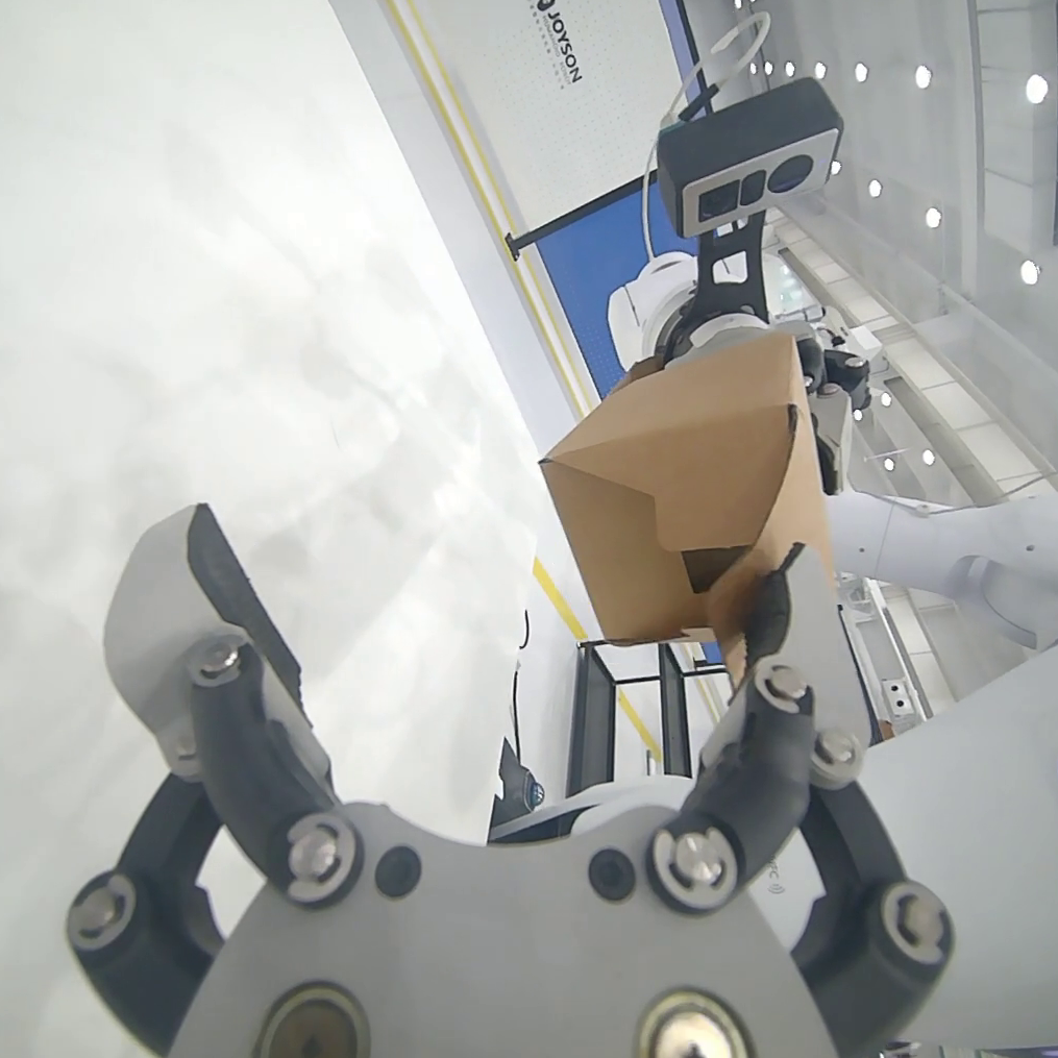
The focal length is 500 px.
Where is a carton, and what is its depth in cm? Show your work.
Pixel: (688, 484)
Opposite edges: (570, 545), (821, 492)
Apparent size = sqrt((821 - 570)**2 + (545 - 492)**2) = 257 px
Physical size ~ 7.3 cm
Distance from the camera = focal length * physical size / apparent size = 500 * 7.3 / 257 = 14.2 cm
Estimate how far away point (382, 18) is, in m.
2.037
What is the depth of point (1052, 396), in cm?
385.2
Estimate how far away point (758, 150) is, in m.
0.181
